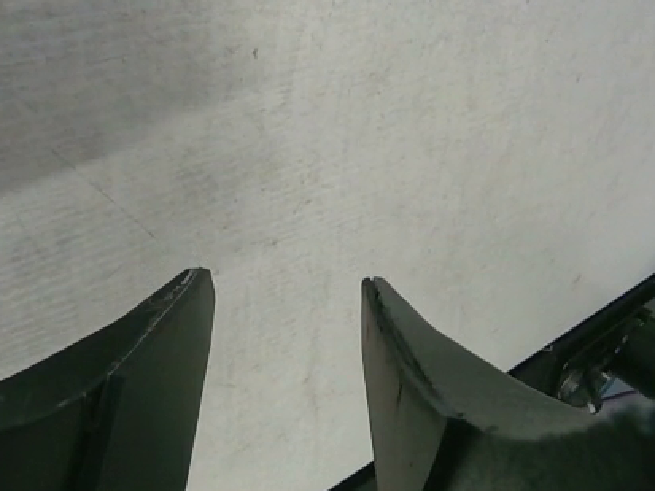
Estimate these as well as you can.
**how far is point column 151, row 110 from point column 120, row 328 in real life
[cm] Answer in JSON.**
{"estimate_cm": 8.9}

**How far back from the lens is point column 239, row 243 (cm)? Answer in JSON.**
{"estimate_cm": 22.4}

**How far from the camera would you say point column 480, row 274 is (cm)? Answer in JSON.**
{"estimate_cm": 35.1}

